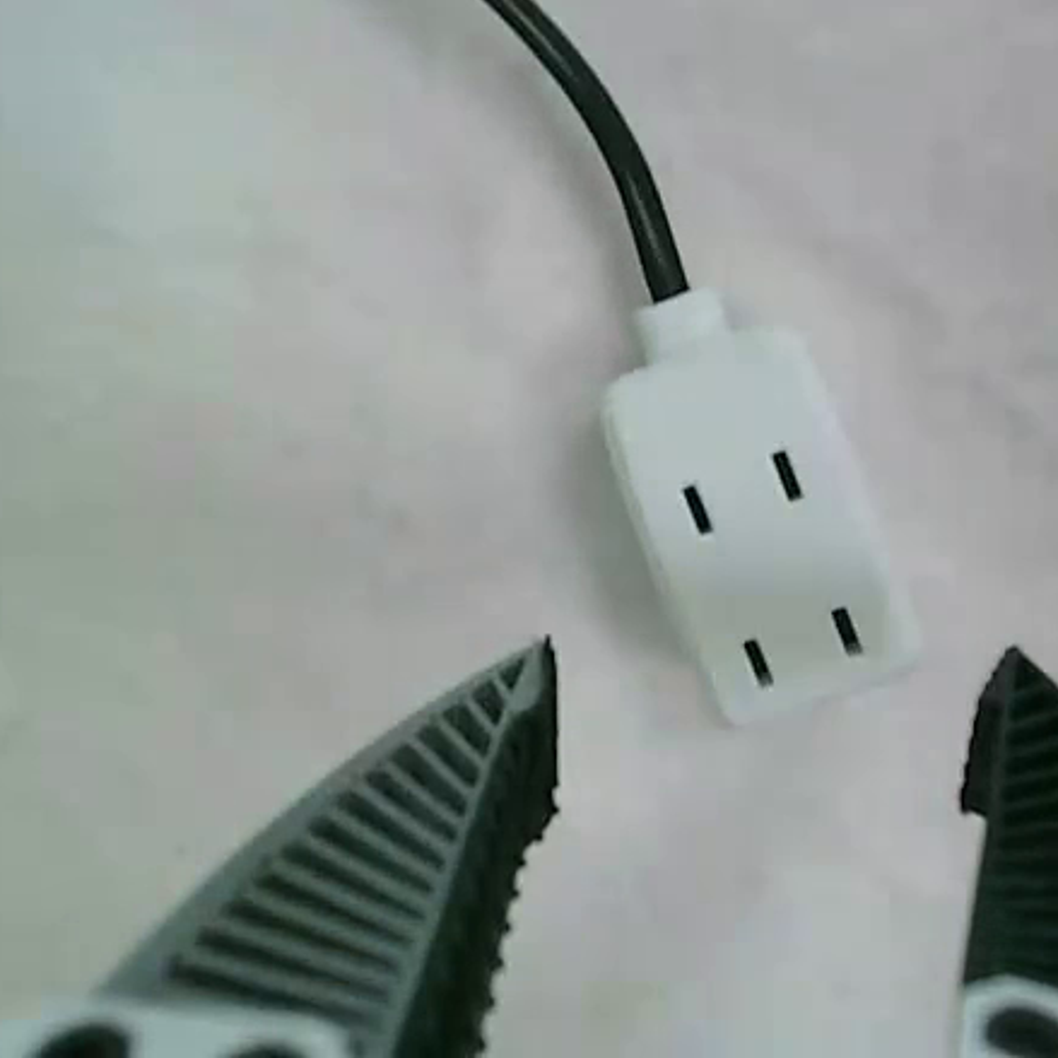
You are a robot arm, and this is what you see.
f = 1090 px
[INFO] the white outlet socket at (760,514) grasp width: 2.8 cm.
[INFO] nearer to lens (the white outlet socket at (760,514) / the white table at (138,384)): The white outlet socket.
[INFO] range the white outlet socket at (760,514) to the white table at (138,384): 9.3 cm.
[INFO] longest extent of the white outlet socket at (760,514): 5.6 cm.
